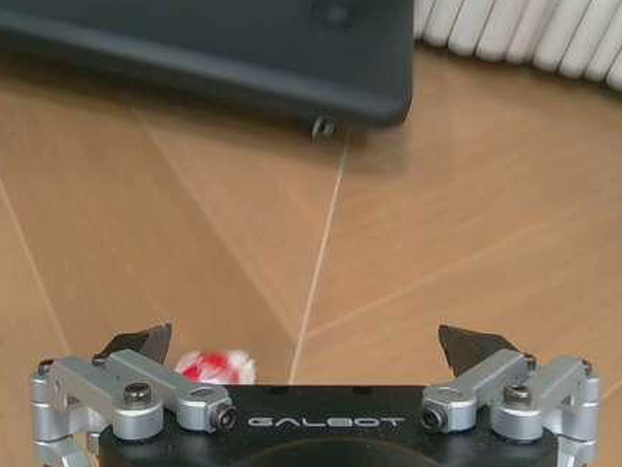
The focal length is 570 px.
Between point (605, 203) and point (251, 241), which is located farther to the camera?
point (605, 203)

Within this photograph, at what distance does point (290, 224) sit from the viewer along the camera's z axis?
1.471ft

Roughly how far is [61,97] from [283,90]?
0.217 metres

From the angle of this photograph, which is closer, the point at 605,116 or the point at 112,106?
the point at 112,106

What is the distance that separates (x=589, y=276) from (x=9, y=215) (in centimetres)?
44.6

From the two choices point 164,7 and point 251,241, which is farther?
point 164,7

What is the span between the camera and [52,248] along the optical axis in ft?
1.270

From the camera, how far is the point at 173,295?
383mm

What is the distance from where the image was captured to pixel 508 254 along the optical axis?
46.6 cm

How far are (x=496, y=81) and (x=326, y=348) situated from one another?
1.437 feet

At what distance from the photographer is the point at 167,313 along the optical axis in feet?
1.224

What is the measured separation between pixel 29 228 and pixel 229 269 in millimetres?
146

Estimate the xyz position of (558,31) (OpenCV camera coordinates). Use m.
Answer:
(0.282, -0.231, 0.651)

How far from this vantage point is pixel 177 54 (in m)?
0.440

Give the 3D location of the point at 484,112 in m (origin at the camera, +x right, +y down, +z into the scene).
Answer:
(0.186, -0.131, 0.617)

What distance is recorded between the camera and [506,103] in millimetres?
637

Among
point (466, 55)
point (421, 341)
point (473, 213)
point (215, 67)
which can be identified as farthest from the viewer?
point (466, 55)

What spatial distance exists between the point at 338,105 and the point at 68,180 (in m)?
0.221

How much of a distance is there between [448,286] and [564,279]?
0.099 m

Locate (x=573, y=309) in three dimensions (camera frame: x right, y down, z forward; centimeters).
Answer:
(19.5, 5.6, 43.7)

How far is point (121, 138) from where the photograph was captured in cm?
48.5

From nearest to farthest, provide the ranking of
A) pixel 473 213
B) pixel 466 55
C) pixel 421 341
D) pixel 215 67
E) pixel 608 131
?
pixel 421 341
pixel 215 67
pixel 473 213
pixel 608 131
pixel 466 55

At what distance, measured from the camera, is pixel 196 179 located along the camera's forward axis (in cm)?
46.5
